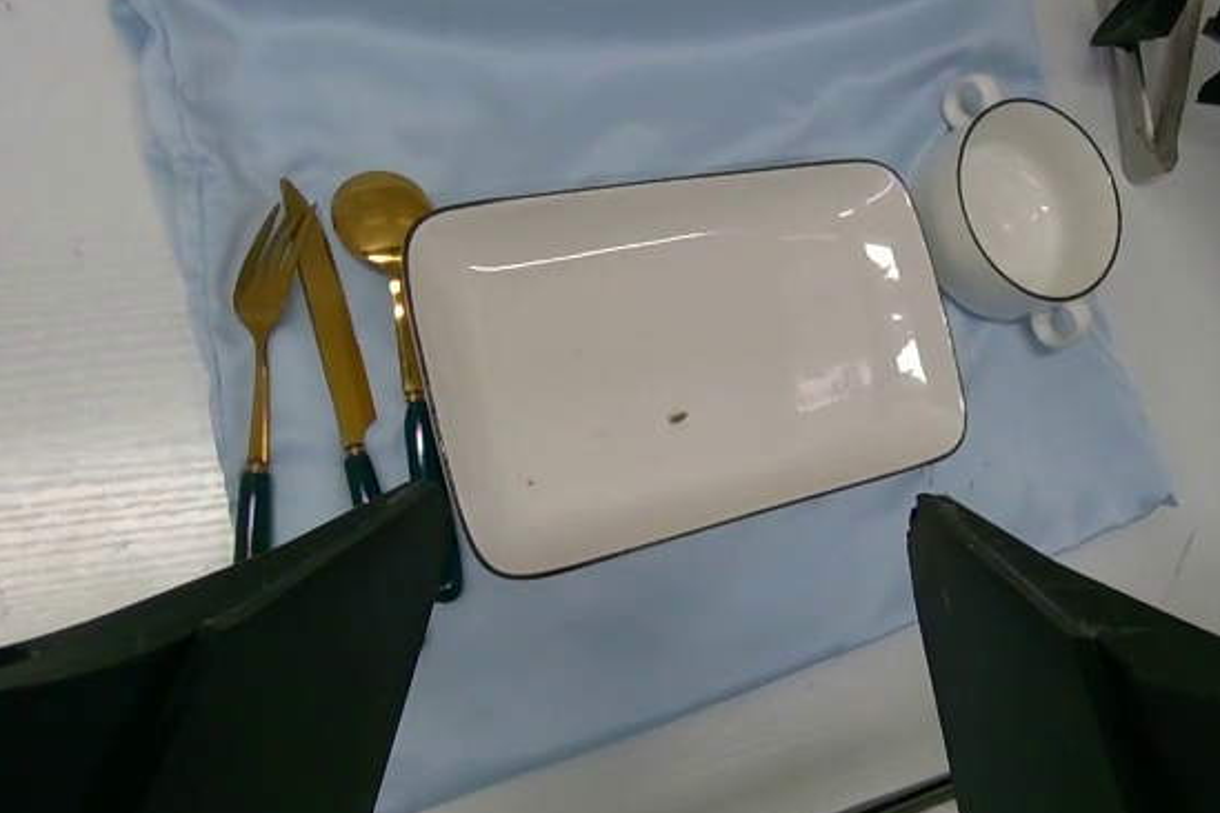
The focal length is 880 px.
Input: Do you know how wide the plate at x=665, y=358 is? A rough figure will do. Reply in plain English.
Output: Maybe 15 centimetres.
